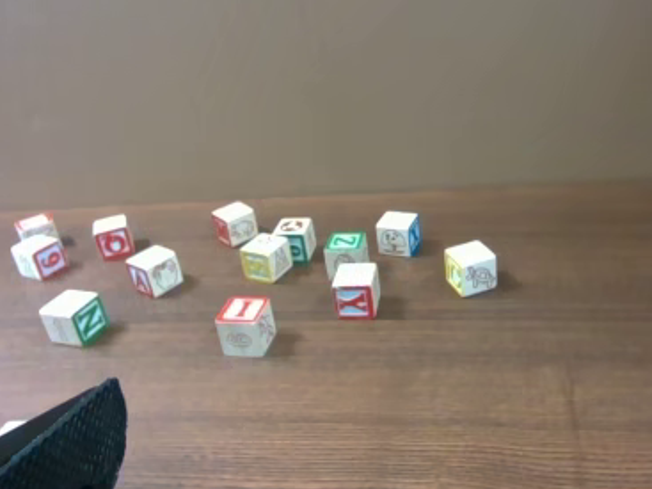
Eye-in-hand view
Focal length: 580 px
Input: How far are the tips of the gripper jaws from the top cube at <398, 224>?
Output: Something like 40.7 cm.
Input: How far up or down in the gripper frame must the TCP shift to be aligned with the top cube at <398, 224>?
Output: You'd move 15.2 cm down.
